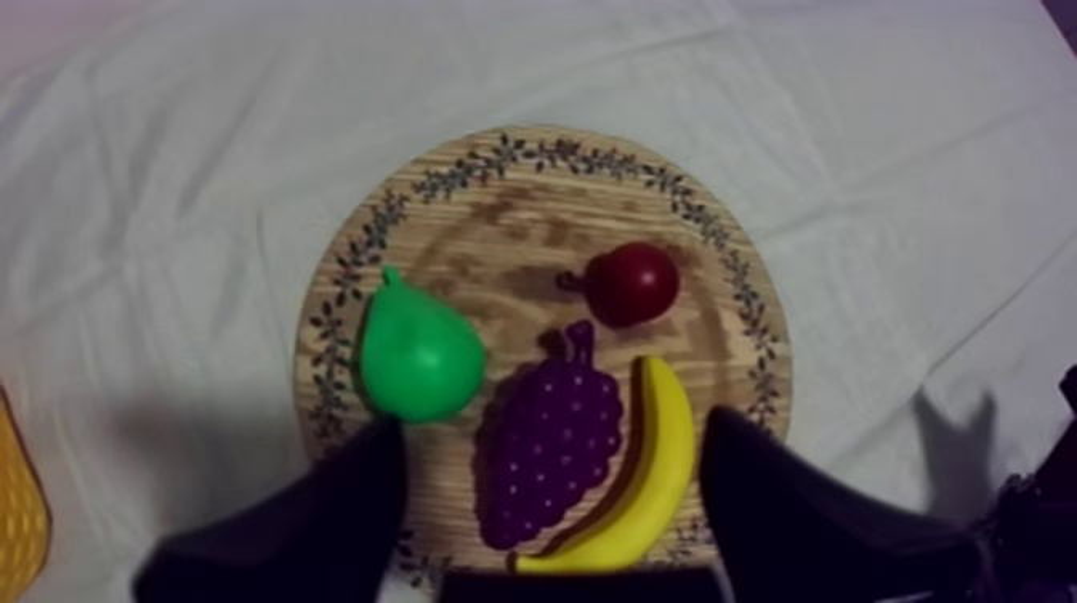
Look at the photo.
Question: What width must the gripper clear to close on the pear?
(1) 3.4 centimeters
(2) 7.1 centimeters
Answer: 2

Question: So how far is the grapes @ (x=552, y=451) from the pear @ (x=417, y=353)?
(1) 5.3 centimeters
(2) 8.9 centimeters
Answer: 2

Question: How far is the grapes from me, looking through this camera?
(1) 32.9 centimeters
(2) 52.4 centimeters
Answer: 1

